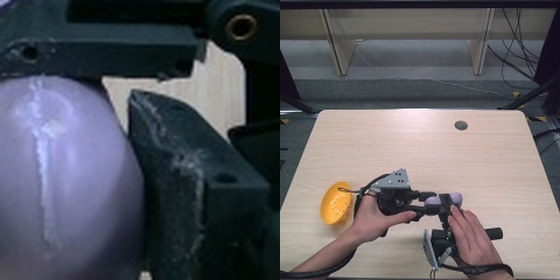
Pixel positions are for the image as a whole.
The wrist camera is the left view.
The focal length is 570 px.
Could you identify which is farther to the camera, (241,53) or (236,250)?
(241,53)

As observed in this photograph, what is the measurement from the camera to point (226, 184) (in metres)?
0.077

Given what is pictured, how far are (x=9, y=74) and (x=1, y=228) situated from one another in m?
0.024

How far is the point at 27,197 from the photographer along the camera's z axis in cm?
7.7

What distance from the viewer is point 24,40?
0.083m

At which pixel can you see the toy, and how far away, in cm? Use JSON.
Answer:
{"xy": [45, 241], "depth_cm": 7.7}

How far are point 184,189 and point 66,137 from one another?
0.017 m

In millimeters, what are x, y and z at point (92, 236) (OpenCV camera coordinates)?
(-7, 13, 80)

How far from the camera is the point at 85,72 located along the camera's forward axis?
0.088 meters

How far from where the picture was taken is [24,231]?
7.7cm

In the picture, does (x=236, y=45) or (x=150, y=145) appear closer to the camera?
(x=150, y=145)

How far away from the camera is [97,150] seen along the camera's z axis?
84mm

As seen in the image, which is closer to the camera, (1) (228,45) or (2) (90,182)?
(2) (90,182)

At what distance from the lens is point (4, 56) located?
0.273 ft

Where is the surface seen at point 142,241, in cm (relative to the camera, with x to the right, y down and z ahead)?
(0.0, 1.6, 9.3)

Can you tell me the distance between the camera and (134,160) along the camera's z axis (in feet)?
0.303

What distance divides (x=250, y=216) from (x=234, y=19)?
0.046 metres
